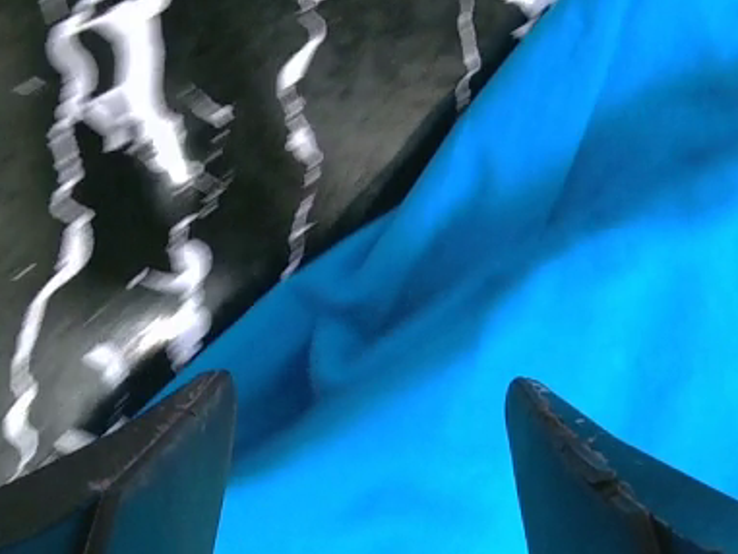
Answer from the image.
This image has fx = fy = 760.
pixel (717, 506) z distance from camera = 0.083m
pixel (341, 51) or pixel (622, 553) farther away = pixel (341, 51)
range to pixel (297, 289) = 0.179m
